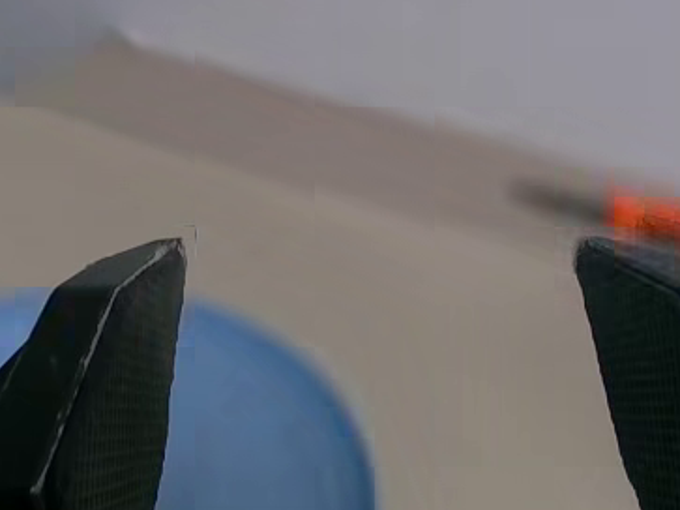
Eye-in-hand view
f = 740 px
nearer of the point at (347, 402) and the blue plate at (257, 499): The blue plate at (257, 499).
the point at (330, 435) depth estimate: 284 mm.
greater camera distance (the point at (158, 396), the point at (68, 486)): The point at (158, 396).
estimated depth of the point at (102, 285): 80 mm.
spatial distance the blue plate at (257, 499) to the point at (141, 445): 186 mm.
